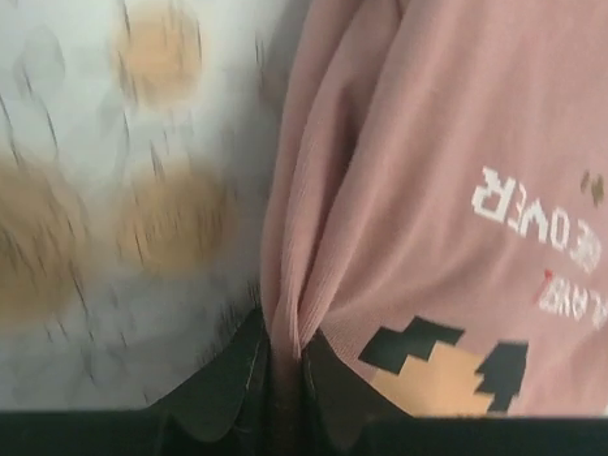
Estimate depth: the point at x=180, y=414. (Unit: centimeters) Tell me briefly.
The estimated depth of the point at x=180, y=414 from the camera is 7.5 centimeters.

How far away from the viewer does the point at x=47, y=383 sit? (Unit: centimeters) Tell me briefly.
Relative to the camera, the point at x=47, y=383 sits at a depth of 11.8 centimeters.

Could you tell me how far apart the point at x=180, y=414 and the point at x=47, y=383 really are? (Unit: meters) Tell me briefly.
The straight-line distance between the point at x=180, y=414 and the point at x=47, y=383 is 0.062 meters.

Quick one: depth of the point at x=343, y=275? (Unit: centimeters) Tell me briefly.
The point at x=343, y=275 lies at roughly 12.2 centimeters from the camera.

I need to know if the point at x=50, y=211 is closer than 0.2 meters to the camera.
yes

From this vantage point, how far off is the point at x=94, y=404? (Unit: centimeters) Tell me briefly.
The z-distance from the camera to the point at x=94, y=404 is 12.6 centimeters.

